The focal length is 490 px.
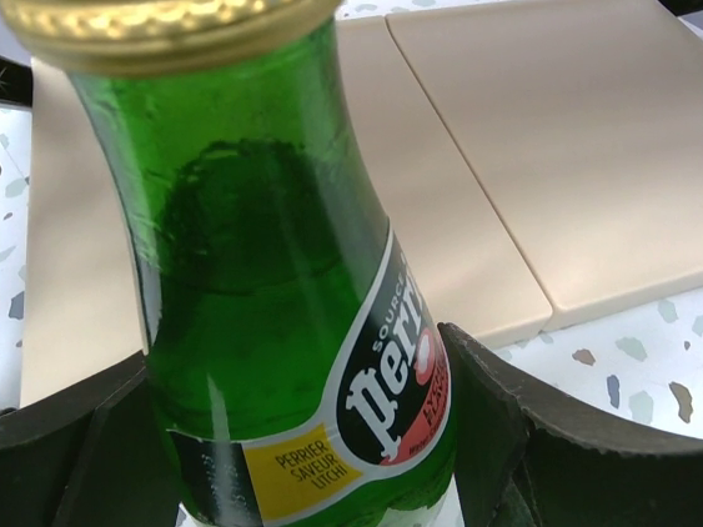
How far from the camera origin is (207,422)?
0.070 m

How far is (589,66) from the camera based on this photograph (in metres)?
0.330

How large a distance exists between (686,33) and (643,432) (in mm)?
409

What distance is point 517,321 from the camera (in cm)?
22.4

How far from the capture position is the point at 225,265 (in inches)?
2.40

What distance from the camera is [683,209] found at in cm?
26.7

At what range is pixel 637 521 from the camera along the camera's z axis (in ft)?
0.179

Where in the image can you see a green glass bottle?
(266,300)

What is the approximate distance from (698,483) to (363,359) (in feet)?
0.132

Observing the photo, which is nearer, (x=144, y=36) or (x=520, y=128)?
(x=144, y=36)

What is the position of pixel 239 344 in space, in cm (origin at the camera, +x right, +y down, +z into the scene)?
(-1.5, 1.1, 6.5)

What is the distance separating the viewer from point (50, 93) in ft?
0.920

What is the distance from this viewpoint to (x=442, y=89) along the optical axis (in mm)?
307

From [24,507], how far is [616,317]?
26.8 cm

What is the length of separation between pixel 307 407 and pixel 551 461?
36 millimetres

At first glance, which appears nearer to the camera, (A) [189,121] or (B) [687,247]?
(A) [189,121]

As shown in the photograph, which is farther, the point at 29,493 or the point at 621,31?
the point at 621,31

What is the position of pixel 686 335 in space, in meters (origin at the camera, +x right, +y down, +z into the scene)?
(0.177, 0.038, 0.256)
